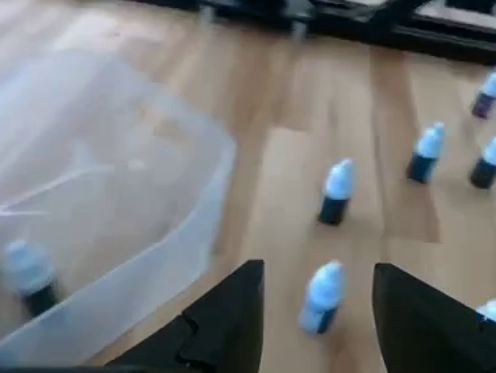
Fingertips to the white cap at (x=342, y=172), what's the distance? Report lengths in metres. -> 0.181 m
